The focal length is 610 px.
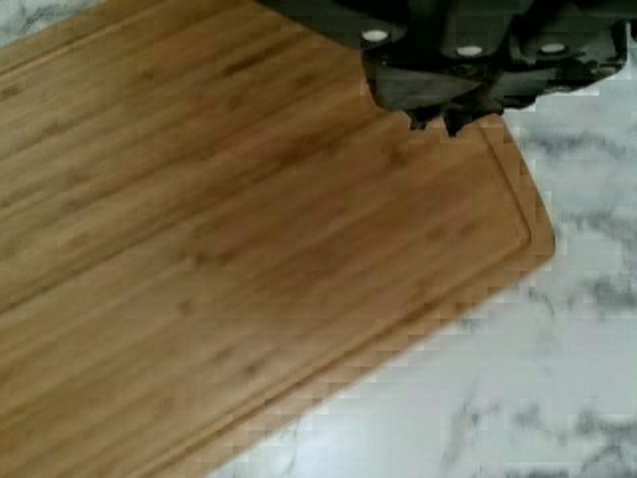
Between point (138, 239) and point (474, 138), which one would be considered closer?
point (138, 239)

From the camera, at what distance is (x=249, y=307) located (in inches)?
14.66

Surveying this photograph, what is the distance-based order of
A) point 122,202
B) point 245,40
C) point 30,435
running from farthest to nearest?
point 245,40, point 122,202, point 30,435

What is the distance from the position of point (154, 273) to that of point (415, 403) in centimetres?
17.6

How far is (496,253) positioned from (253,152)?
169 mm

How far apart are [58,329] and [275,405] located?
0.13m

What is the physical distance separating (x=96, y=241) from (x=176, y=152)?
7.4cm

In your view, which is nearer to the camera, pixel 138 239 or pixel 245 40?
pixel 138 239

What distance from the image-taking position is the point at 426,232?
390 mm

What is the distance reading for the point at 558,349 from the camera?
389mm

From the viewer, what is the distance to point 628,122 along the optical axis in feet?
1.43

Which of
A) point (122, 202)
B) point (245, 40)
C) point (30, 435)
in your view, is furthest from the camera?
point (245, 40)

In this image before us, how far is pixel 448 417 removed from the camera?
37.2 cm

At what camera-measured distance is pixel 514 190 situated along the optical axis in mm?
400

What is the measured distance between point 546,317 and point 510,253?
4.7 cm

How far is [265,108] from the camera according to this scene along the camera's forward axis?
0.40m

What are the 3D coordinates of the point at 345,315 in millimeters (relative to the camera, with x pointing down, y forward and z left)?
(47, 374, -16)

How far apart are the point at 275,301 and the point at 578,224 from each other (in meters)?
0.21

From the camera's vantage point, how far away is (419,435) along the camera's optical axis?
1.208 ft

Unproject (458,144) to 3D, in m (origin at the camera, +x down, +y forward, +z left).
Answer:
(-0.063, 0.405, -0.093)

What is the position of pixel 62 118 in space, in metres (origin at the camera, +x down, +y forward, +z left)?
(-0.077, 0.395, 0.163)

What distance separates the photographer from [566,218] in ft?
1.36

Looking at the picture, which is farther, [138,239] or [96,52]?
[96,52]
